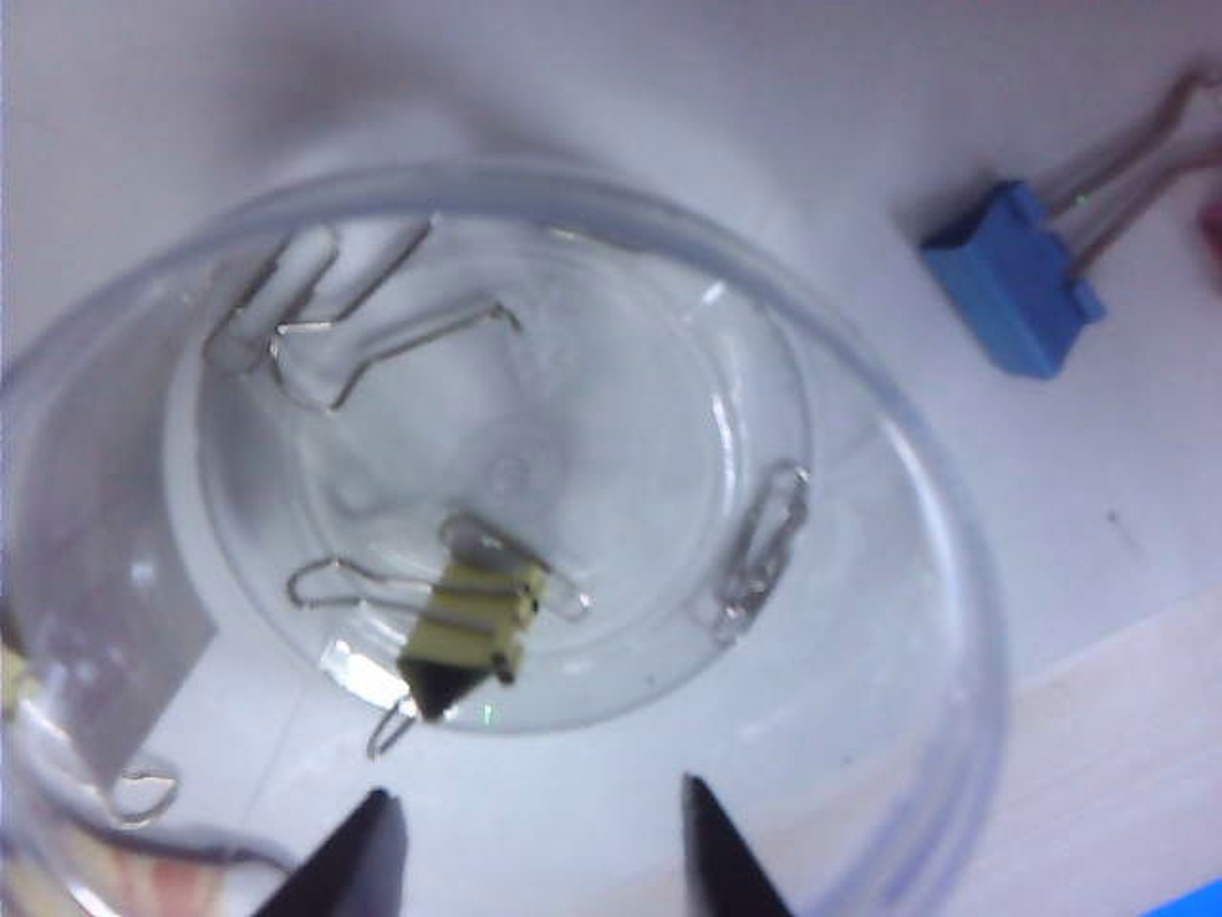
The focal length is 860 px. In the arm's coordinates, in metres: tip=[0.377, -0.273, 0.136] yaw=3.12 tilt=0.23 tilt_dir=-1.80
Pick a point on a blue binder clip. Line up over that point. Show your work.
Blue binder clip: pixel (1016, 281)
Spot straight below the gripper: (558, 591)
Gap right in the image: about 0.067 m
Gap up in the image: about 0.054 m
Image right, in the arm's axes = (cos(yaw), sin(yaw)) = (cos(3.12), sin(3.12)) = (-1.000, 0.022)
Image up, in the arm's axes = (-sin(yaw), cos(yaw)) = (-0.022, -1.000)
Move = gap right * image right + gap up * image up = 0.067 * (-1.000, 0.022) + 0.054 * (-0.022, -1.000) = (-0.068, -0.053) m
Goal = tip + move = (0.377, -0.273) + (-0.068, -0.053) = (0.309, -0.326) m
Distance to move = sqrt((-0.068)^2 + (-0.053)^2) = 0.086 m
Lined up to begin with (within 0.02 m)? 0.086 >= 0.02, so no
